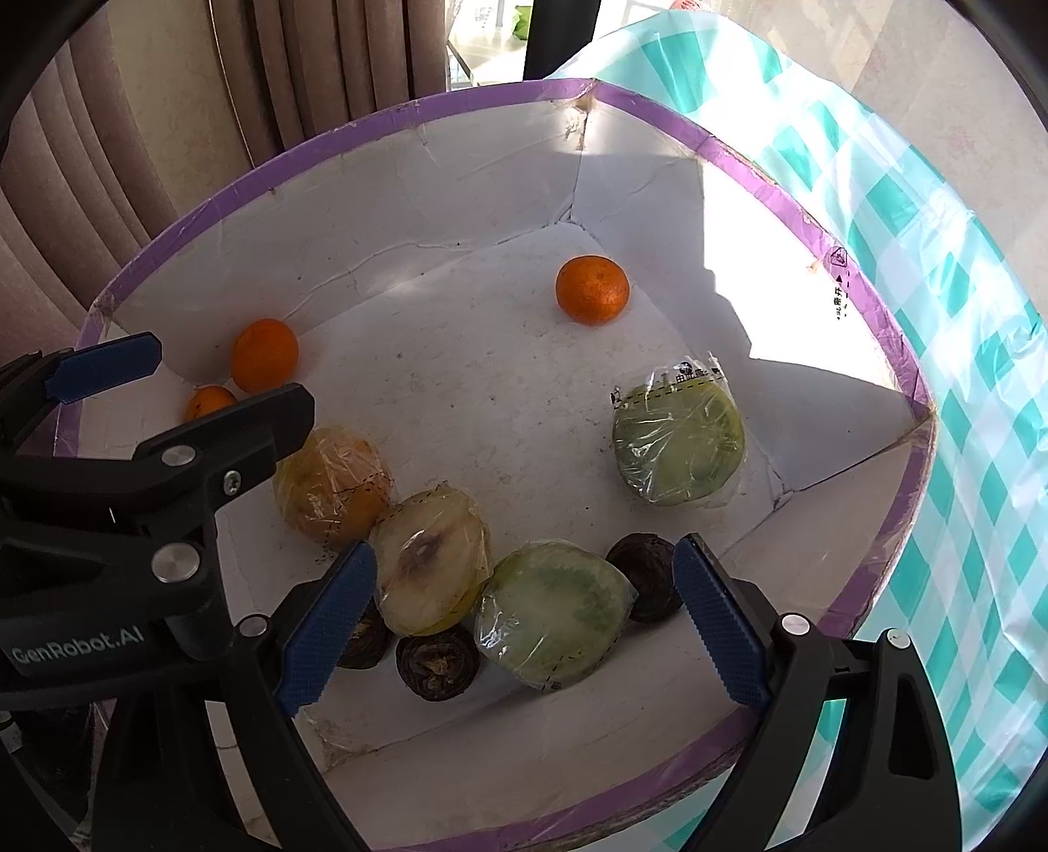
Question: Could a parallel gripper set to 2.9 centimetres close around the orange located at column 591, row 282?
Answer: No.

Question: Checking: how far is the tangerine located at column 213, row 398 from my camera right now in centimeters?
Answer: 17.6 centimetres.

